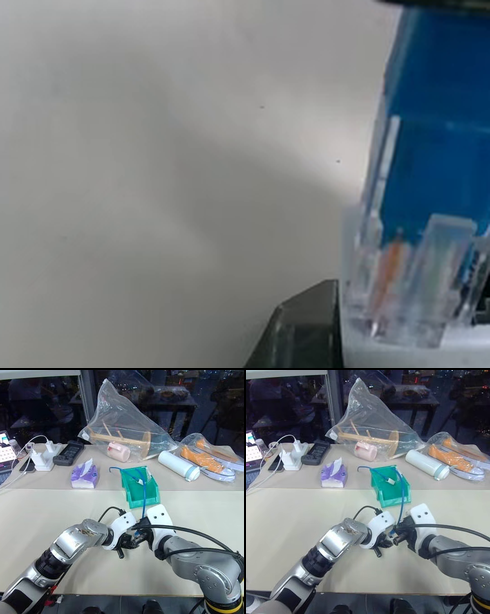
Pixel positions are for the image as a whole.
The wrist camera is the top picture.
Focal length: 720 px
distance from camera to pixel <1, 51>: 11.9 centimetres
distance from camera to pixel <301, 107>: 11.5 centimetres
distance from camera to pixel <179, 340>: 10.3 centimetres
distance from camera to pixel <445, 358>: 6.9 centimetres
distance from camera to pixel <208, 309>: 10.5 centimetres
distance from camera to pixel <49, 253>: 10.8 centimetres
